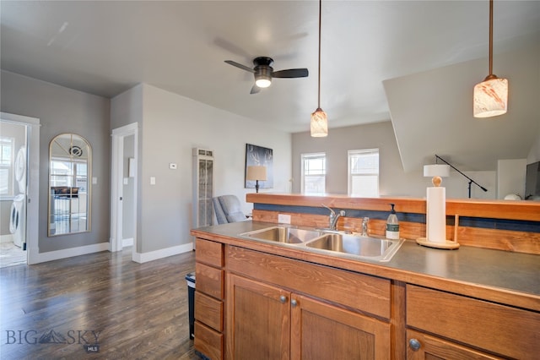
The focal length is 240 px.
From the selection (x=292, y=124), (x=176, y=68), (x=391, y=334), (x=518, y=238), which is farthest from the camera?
(x=292, y=124)

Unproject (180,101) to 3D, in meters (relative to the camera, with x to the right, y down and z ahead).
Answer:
(-1.51, -1.31, 4.02)

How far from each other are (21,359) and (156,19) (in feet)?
9.18

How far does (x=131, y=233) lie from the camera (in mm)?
4574

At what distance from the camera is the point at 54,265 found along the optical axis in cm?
337

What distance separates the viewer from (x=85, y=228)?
13.0ft

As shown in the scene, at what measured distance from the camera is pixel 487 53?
2717 mm

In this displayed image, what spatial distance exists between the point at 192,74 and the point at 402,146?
384 centimetres

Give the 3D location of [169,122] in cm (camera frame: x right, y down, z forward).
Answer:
(-163, -92, 387)

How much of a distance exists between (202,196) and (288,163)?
3261 mm

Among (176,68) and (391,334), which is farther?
(176,68)

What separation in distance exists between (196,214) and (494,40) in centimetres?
446

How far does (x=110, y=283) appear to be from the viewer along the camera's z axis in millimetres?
2824

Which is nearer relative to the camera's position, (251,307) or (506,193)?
(251,307)

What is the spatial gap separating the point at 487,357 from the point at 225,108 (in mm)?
4668

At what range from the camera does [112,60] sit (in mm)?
2879

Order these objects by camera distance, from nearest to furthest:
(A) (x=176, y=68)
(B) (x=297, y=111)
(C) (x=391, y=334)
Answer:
(C) (x=391, y=334) < (A) (x=176, y=68) < (B) (x=297, y=111)

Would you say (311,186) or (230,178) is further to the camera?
(311,186)

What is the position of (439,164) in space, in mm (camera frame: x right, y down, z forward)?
(3176, -293, 4504)

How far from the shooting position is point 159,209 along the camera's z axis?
12.3 feet

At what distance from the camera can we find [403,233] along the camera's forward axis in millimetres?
1470

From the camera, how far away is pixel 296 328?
1198 millimetres

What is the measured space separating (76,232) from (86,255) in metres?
0.40
